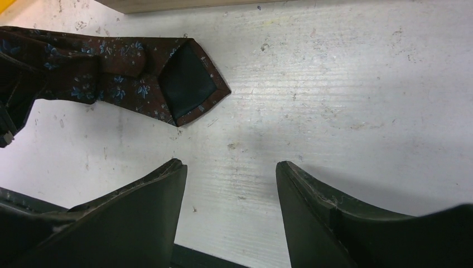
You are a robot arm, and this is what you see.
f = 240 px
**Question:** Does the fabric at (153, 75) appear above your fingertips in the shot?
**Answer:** yes

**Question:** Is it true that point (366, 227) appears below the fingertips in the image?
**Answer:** yes

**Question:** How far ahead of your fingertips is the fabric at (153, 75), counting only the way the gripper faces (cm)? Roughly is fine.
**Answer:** around 10cm

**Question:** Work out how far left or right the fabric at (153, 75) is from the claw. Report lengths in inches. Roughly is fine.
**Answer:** 3in left

